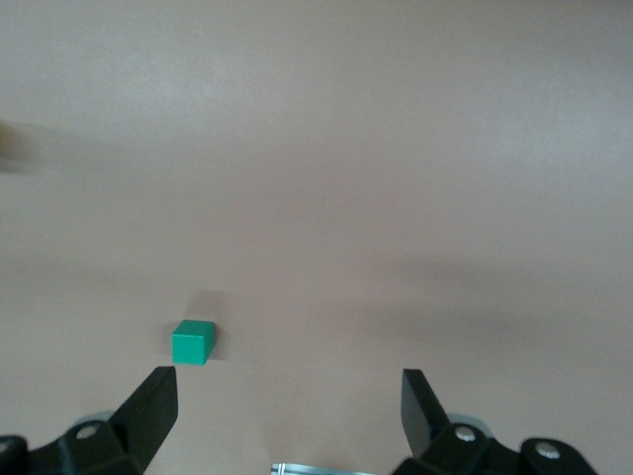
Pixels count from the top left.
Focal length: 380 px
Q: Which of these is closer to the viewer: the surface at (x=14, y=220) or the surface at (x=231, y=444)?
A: The surface at (x=14, y=220).
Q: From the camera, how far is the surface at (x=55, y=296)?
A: Around 60.0 cm.
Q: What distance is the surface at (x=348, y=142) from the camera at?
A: Around 54.8 cm.
